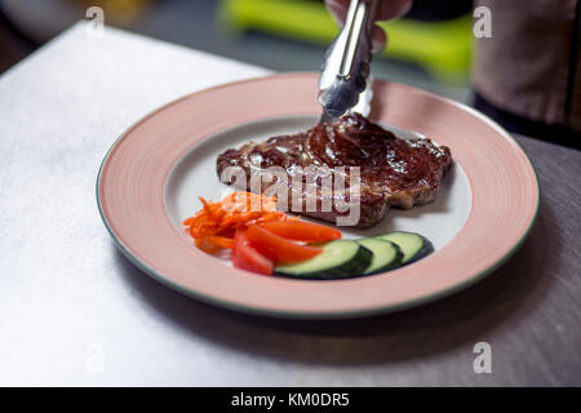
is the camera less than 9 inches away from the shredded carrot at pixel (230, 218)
no
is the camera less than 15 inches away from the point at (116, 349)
no
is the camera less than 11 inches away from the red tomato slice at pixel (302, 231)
no
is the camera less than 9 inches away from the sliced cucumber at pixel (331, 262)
no
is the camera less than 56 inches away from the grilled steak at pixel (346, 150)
yes
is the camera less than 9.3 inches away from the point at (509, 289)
no
